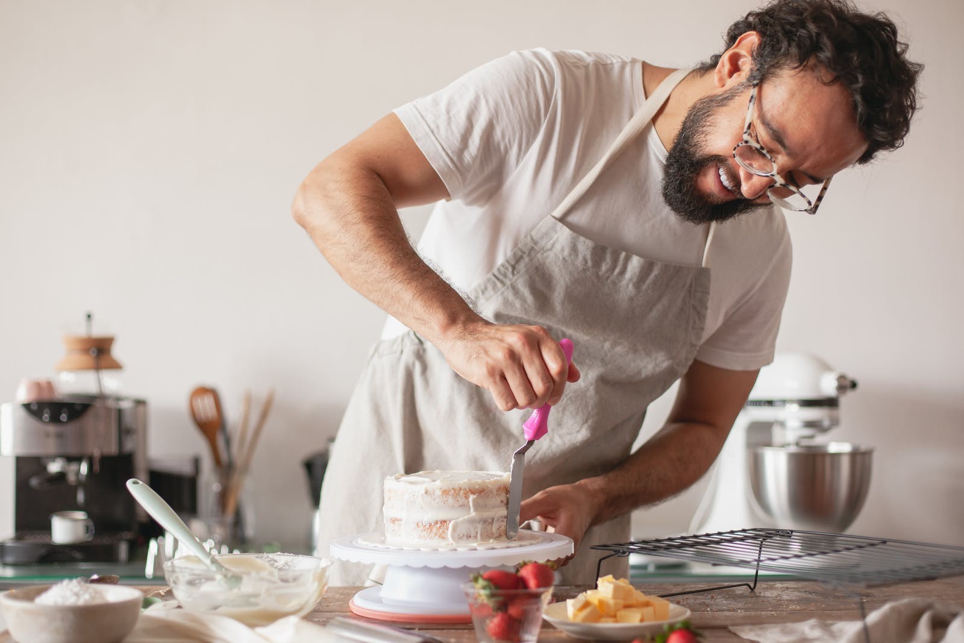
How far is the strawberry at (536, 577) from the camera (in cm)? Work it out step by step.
Edge pixels: (517, 573), (554, 574)
Real size ≈ 3.3 cm
Size in pixels = √((554 - 517)² + (574 - 573)²) = 37 px
Focal length ≈ 940 px
Depth = focal length · real size / size in pixels = 940 · 3.3 / 37 = 83.8 cm
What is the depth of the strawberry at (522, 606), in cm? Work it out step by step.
Edge pixels: (506, 608), (541, 608)
Real size ≈ 3.0 cm
Size in pixels = 541 - 506 = 35 px
Depth = focal length · real size / size in pixels = 940 · 3.0 / 35 = 80.6 cm
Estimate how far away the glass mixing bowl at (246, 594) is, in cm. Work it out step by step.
Edge pixels: (165, 578), (327, 578)
Real size ≈ 16.1 cm
Size in pixels = 327 - 165 = 162 px
Depth = focal length · real size / size in pixels = 940 · 16.1 / 162 = 93.4 cm
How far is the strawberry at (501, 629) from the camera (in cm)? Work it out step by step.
Edge pixels: (486, 627), (520, 627)
Real size ≈ 3.0 cm
Size in pixels = 520 - 486 = 34 px
Depth = focal length · real size / size in pixels = 940 · 3.0 / 34 = 82.9 cm
